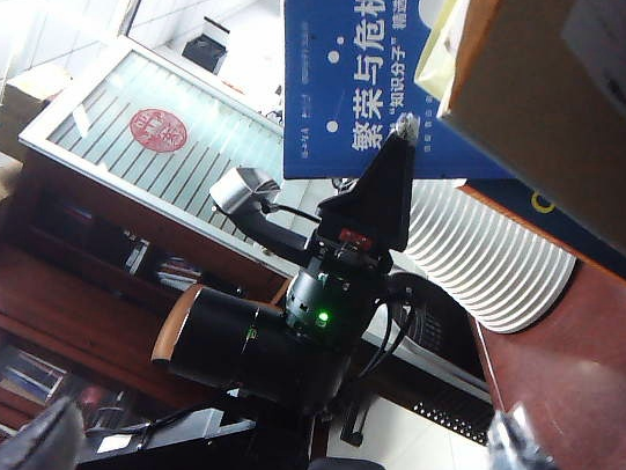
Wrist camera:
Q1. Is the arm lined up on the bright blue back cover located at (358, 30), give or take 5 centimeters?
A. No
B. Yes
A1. A.

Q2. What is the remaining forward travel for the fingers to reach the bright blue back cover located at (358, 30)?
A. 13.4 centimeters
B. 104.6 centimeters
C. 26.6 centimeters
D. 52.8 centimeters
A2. C.

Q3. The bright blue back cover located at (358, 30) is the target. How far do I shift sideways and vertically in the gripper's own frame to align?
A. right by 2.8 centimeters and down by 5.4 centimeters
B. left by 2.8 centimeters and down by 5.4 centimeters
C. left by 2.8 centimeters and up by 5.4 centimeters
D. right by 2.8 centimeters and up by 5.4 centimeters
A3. D.

